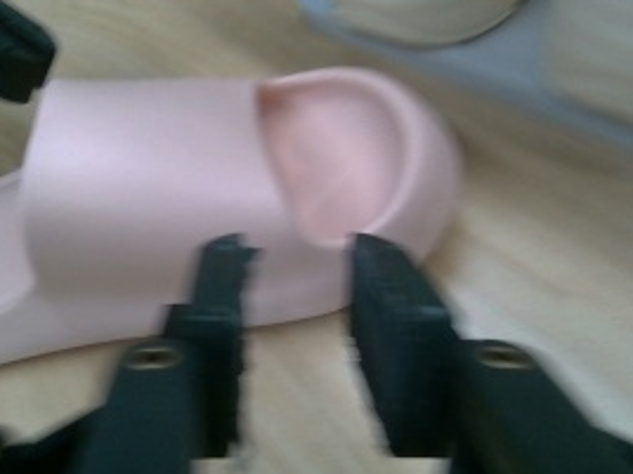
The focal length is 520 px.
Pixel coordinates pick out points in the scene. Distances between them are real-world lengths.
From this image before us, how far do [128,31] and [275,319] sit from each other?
0.241 meters

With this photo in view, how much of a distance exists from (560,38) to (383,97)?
0.058 meters

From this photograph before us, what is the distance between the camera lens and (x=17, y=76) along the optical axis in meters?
0.183

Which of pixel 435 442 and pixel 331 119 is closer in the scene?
pixel 435 442

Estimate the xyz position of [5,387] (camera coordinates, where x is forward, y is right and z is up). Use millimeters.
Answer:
(198, -129, -63)

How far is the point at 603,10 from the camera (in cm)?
15.9

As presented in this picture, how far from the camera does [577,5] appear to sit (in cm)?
16.6

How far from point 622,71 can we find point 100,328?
0.192m

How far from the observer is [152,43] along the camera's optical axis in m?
0.307

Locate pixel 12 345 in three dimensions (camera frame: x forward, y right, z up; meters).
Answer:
(0.192, -0.122, -0.044)

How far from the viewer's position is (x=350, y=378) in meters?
0.171

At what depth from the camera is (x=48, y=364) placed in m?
0.200

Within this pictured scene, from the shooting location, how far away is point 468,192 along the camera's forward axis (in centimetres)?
20.0

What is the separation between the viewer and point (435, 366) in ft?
0.254

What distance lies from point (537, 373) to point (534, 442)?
0.049 feet

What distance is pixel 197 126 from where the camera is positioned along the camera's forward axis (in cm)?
16.6

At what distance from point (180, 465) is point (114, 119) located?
14.0 centimetres

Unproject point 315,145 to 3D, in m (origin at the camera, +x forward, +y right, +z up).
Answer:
(0.192, -0.001, 0.034)

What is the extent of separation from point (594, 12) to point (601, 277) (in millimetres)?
80

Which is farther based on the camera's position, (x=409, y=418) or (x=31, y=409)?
(x=31, y=409)

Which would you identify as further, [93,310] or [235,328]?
[93,310]

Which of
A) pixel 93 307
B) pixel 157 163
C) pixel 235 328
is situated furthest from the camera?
pixel 93 307

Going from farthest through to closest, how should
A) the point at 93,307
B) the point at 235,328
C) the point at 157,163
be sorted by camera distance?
the point at 93,307 > the point at 157,163 > the point at 235,328
